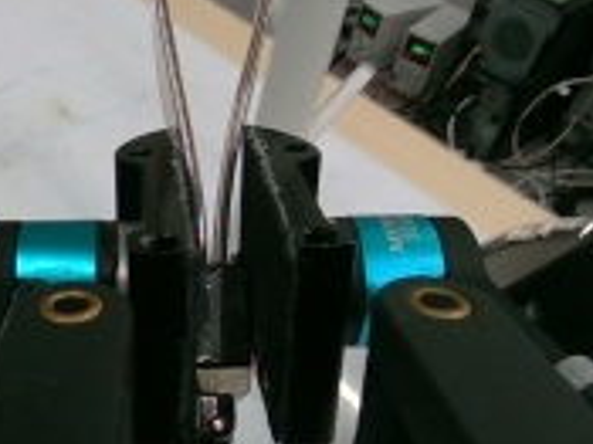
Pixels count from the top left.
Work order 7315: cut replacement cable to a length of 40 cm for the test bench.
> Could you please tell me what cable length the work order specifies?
40 cm
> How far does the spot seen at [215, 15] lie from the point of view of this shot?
56.4 cm
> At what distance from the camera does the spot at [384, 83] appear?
176.6 cm
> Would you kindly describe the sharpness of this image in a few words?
Slightly blurry and low-resolution
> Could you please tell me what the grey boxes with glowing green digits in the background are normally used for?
They look like bench power supplies, which are normally used to provide adjustable electrical power to equipment.
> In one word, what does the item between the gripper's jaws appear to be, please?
Connector
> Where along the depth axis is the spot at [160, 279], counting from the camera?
8.6 cm
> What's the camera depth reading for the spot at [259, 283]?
10.3 cm
